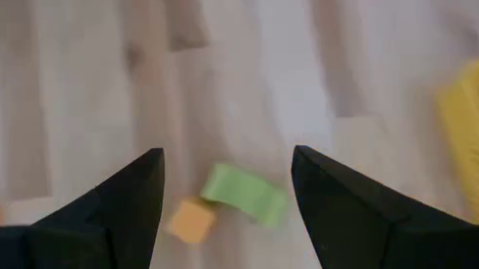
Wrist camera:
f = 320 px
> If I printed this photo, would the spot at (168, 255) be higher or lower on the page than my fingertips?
Lower
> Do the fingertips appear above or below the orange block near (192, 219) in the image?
Above
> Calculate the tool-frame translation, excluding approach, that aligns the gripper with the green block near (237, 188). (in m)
0.021 m to the right; 0.103 m down
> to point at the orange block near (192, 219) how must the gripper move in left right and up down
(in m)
0.016 m to the left; 0.116 m down
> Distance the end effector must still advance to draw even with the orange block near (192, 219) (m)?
Approximately 0.108 m
